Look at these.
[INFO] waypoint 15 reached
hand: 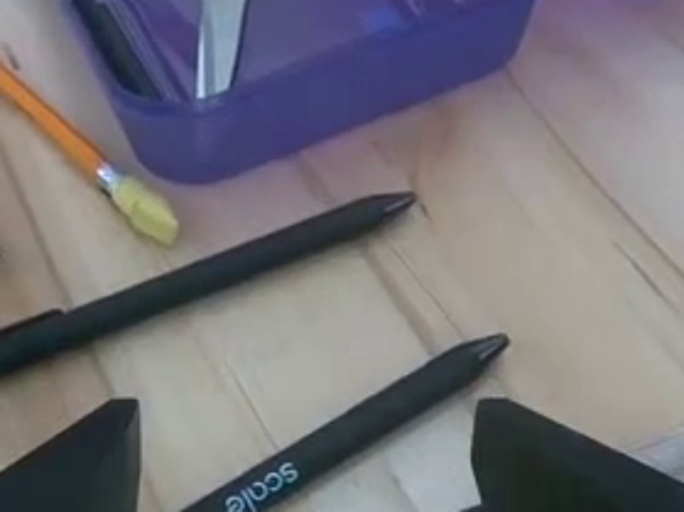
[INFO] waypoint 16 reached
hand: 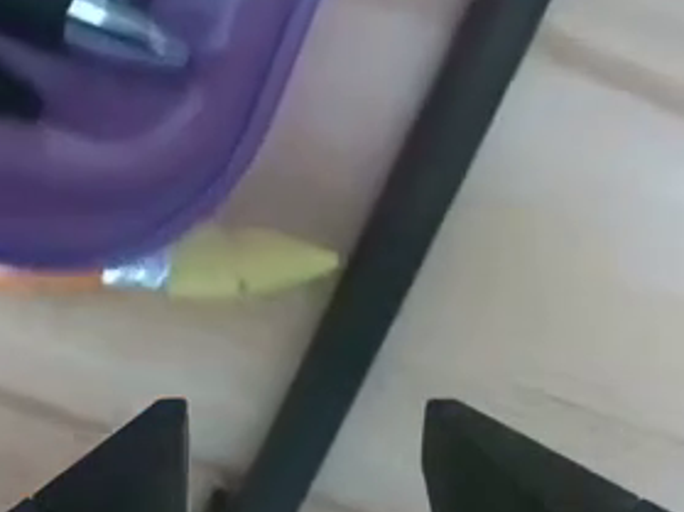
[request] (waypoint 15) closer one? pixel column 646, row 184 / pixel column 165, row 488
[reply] Pixel column 165, row 488 is in front.
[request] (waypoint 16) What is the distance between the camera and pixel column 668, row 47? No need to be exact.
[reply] 125 mm or so.
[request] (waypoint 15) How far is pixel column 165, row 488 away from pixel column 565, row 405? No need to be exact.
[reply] approx 100 mm
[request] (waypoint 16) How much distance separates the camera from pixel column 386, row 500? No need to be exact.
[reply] I'd say 136 mm.
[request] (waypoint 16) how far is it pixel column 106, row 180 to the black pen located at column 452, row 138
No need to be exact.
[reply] Somewhere around 50 mm.
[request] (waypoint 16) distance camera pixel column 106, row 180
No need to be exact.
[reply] It's roughly 111 mm from the lens.
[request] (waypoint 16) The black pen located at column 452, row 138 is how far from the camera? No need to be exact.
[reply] Its depth is about 118 mm.
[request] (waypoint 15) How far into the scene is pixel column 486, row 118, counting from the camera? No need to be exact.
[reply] 255 mm from the camera.
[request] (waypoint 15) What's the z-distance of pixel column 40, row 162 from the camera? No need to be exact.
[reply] 242 mm, roughly.
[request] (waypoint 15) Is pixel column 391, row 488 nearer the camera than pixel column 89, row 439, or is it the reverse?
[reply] The nearer one is pixel column 89, row 439.
